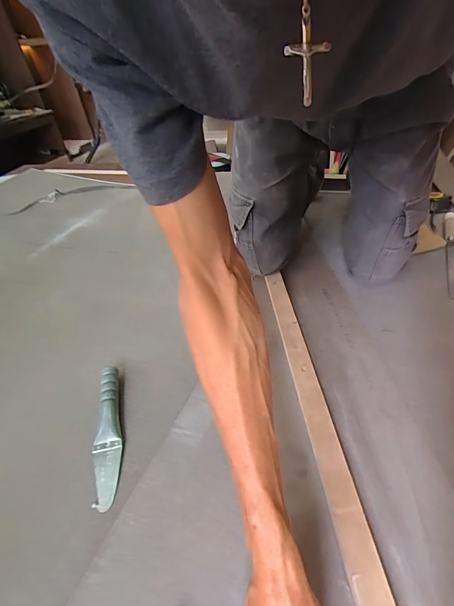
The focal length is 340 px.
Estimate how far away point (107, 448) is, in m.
0.454
